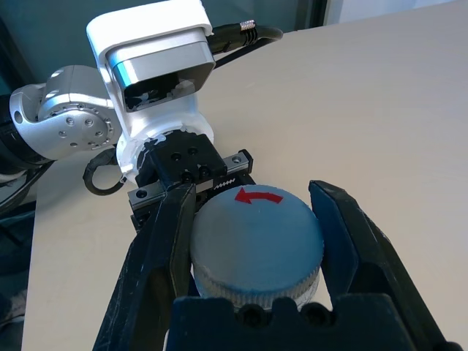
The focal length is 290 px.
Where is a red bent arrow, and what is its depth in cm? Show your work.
Location: (243, 197)
Edge pixels: (237, 194), (279, 201)
Size in pixels = sqrt((279 - 237)^2 + (201 - 194)^2) = 43 px
True size: about 1.8 cm
Depth = focal length * true size / size in pixels = 290 * 1.8 / 43 = 12.1 cm
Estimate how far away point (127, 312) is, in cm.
6.9
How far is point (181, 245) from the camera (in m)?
0.10
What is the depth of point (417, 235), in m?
0.30
